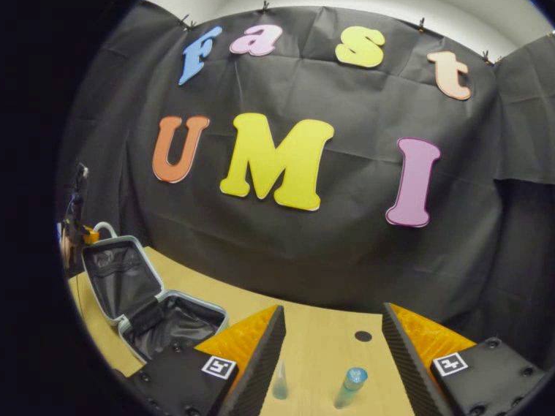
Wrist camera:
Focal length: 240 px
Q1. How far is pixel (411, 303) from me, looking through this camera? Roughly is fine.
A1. 0.62 m

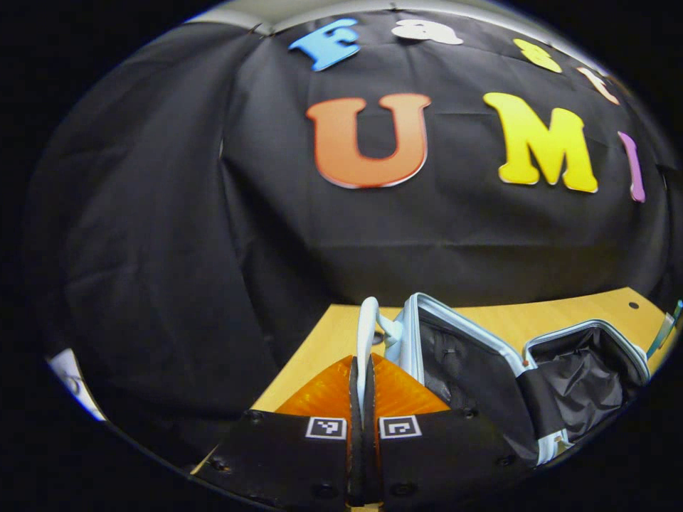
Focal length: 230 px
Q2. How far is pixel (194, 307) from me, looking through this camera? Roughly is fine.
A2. 0.46 m

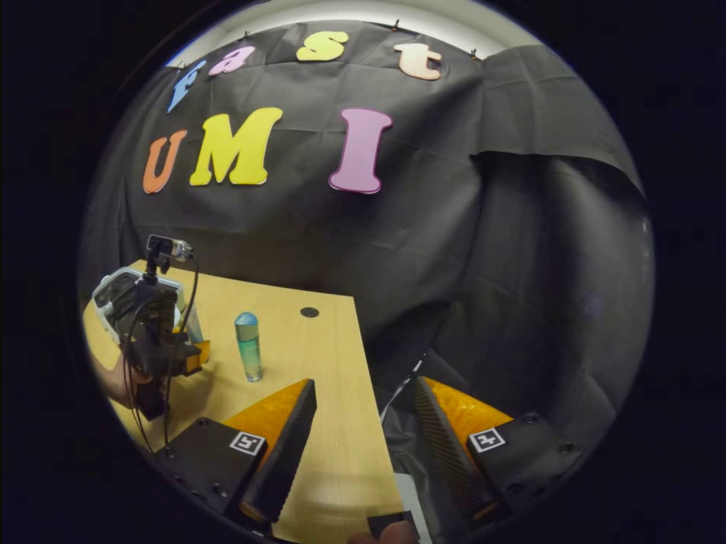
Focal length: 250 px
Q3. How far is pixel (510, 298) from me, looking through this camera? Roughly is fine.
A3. 0.60 m

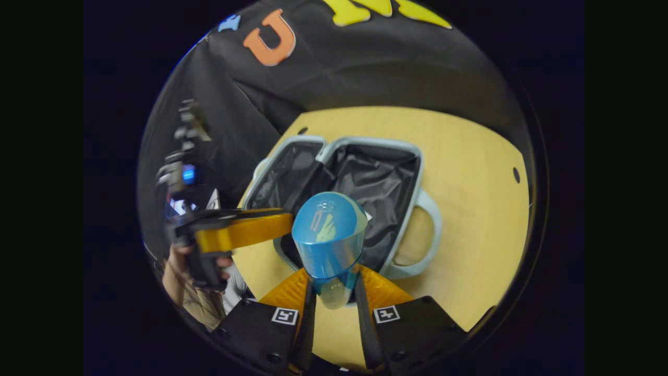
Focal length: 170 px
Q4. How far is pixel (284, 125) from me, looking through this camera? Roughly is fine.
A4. 0.61 m

